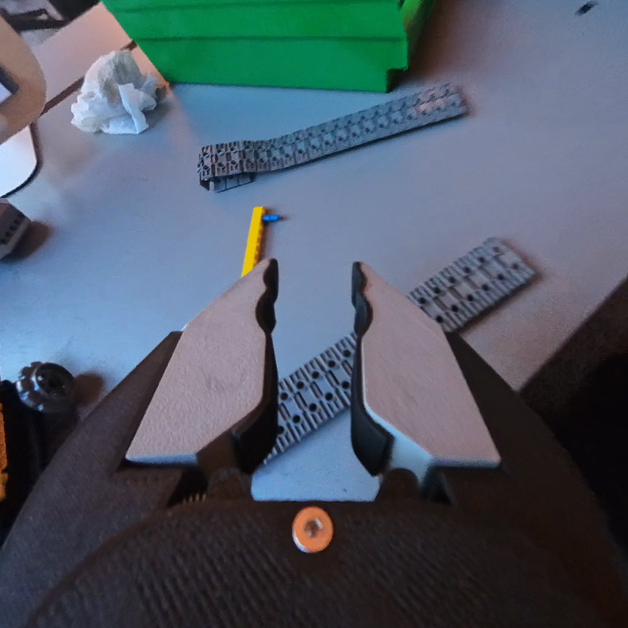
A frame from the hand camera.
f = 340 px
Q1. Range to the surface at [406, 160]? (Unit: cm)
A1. 26.9

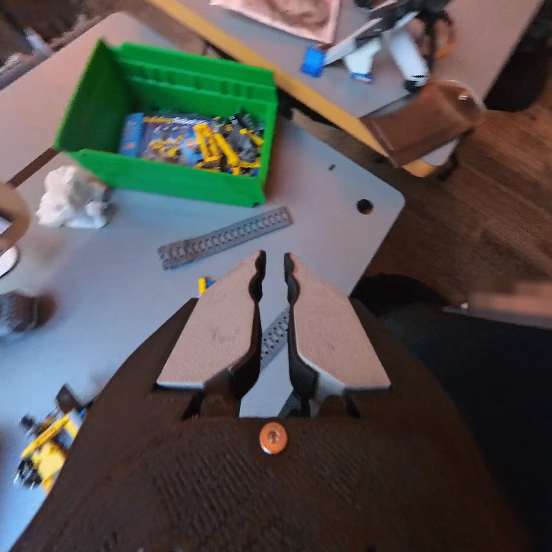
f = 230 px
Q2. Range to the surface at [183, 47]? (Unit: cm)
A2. 136.2

